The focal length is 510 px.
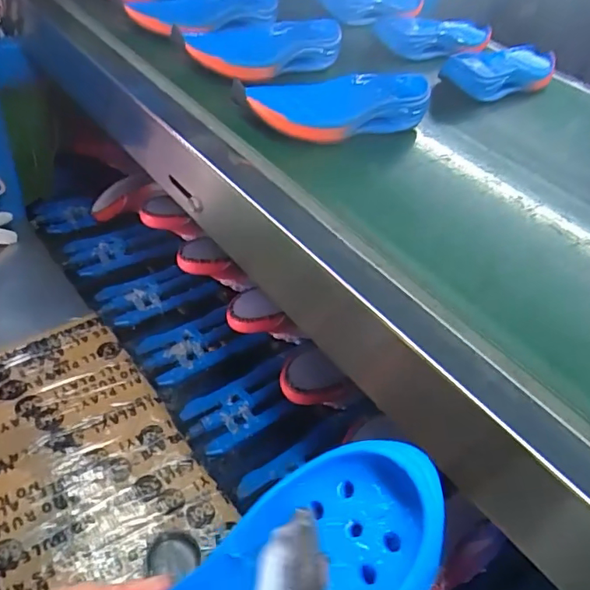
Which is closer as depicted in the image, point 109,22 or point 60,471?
point 60,471

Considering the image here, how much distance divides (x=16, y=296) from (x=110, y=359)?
27.0cm

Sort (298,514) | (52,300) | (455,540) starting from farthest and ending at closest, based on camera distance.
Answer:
(52,300), (455,540), (298,514)

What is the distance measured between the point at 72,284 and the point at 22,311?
3.71 inches

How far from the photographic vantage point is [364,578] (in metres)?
0.231

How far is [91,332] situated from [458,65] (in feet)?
2.118

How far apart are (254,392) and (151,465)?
7.52 inches

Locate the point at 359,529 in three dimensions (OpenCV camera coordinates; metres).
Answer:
(0.030, 0.111, 0.241)

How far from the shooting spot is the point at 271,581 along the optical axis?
8.48 inches

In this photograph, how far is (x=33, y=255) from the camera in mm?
901

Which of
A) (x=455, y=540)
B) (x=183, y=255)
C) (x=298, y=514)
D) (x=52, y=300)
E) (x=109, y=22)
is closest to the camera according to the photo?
(x=298, y=514)

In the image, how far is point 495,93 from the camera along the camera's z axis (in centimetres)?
70.3

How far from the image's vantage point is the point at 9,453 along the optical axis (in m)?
0.625

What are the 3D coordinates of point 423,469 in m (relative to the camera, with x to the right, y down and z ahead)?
(0.059, 0.080, 0.233)

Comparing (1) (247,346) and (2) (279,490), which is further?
(1) (247,346)

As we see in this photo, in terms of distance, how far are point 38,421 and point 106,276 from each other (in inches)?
13.24

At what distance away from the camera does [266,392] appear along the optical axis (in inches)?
30.73

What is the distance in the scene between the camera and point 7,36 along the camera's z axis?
0.760 metres

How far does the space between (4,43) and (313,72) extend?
0.469 meters

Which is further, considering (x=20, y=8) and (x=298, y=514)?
(x=20, y=8)

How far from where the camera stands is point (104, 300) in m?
0.874

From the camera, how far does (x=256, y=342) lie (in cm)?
86.2

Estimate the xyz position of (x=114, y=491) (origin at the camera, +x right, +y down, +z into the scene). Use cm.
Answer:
(-21.9, 23.8, 61.6)
